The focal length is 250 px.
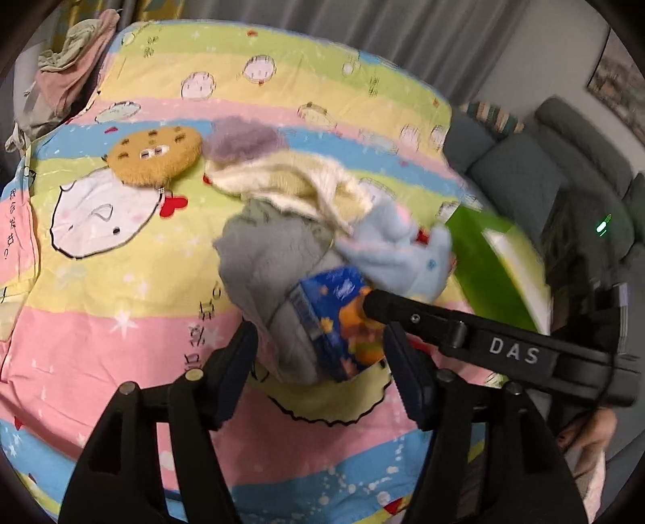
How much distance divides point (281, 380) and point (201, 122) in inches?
15.78

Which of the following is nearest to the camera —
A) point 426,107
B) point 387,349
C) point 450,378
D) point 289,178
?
point 450,378

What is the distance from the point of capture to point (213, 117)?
0.35 m

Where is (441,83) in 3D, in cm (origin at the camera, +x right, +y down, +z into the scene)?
(63.1, -96.5, 94.4)

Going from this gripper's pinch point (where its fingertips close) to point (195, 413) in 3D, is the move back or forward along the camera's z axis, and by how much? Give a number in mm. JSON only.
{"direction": "back", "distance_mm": 76}

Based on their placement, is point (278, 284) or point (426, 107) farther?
point (426, 107)

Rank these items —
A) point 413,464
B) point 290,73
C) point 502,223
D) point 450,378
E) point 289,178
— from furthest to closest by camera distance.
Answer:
point 290,73
point 502,223
point 289,178
point 413,464
point 450,378

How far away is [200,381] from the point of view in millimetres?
68

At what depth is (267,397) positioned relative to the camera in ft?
0.47

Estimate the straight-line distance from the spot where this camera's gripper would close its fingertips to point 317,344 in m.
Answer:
0.03

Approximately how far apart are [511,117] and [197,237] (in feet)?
4.27

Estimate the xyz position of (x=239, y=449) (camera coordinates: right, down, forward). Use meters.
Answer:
(-0.051, 0.111, 0.112)

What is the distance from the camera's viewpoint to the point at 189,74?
350 millimetres

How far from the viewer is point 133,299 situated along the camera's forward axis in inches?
5.90

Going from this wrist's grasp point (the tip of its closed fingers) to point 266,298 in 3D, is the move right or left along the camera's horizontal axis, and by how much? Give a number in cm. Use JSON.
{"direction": "left", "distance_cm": 3.6}

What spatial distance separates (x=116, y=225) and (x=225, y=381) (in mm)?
211

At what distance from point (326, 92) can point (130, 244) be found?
0.55 meters

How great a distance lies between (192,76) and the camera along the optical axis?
35.6 cm

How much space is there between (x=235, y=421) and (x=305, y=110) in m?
0.58

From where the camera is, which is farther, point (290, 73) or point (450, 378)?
point (290, 73)

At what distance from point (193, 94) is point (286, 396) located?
55.8 cm

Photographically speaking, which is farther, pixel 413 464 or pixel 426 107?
pixel 426 107

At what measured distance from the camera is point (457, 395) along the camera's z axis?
6.2 centimetres

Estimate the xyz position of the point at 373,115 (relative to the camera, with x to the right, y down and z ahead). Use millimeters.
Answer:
(133, -390, 557)

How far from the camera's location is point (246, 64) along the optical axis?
390 mm

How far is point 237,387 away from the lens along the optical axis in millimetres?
81

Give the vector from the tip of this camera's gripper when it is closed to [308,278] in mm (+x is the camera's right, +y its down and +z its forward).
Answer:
(-10, -26, 36)
